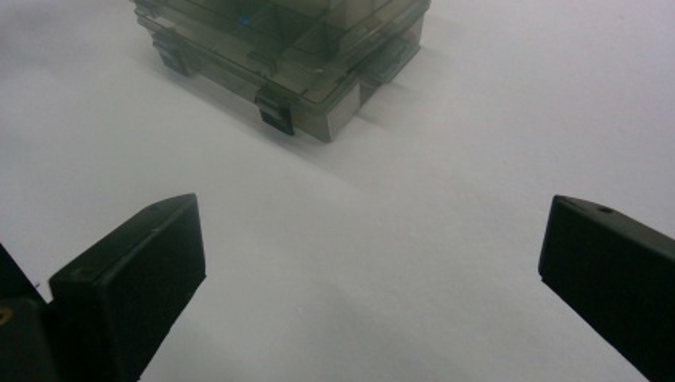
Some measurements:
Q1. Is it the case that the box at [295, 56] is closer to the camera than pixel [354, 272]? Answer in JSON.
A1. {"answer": false}

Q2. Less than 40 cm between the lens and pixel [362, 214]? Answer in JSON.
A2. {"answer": true}

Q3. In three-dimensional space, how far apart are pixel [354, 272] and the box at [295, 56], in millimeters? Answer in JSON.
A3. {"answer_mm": 146}

